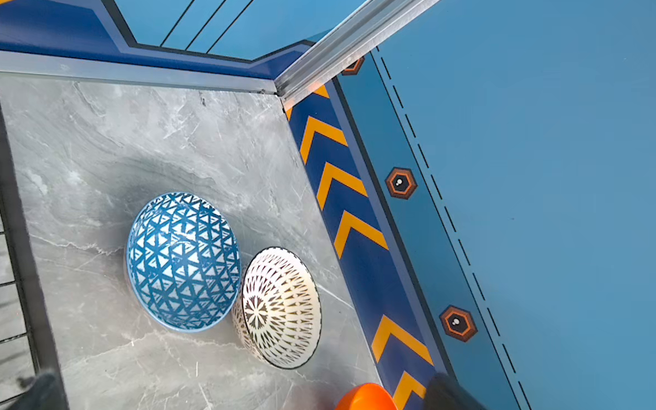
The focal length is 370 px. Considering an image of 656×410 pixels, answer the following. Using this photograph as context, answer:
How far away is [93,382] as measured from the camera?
10.86 inches

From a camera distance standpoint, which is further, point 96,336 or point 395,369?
point 395,369

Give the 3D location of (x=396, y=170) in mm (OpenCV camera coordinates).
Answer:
(95, -49, 593)

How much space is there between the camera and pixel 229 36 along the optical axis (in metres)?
0.464

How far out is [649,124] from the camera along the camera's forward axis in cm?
45.9

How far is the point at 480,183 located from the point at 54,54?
21.07 inches

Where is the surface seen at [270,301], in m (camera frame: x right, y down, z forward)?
(-0.070, 0.104, 0.434)

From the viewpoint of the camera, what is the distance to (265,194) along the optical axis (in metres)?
0.501

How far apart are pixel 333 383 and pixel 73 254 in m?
0.351

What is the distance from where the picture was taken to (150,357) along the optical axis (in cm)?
31.9

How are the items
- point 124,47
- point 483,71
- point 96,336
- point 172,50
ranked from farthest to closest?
point 483,71 > point 172,50 > point 124,47 > point 96,336

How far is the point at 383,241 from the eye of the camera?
0.621 metres

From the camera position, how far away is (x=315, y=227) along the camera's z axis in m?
0.567

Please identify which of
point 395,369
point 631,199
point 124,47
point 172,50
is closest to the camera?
point 124,47

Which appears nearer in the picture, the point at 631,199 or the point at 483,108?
the point at 631,199

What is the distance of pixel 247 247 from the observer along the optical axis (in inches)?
17.65

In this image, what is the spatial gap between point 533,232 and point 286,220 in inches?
11.90

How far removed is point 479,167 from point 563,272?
144 mm

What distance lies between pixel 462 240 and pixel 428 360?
18.1 centimetres

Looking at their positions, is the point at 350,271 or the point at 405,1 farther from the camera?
the point at 350,271

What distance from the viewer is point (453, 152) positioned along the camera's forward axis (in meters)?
0.552

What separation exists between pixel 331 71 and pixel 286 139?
131mm

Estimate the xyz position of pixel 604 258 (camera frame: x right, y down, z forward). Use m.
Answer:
(0.294, 0.053, 0.494)
